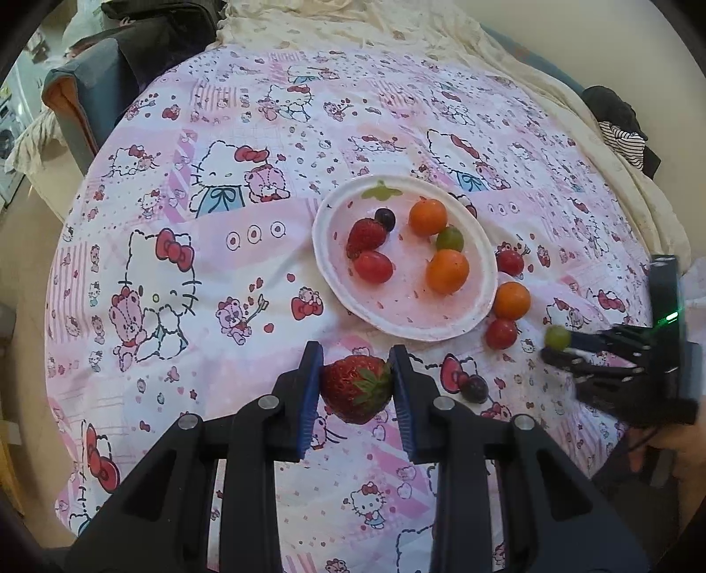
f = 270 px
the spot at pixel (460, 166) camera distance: 35 centimetres.
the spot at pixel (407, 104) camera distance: 41 centimetres.
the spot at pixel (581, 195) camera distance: 40 centimetres.
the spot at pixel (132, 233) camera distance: 19 centimetres.
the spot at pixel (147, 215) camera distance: 21 centimetres.
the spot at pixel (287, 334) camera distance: 21 centimetres.
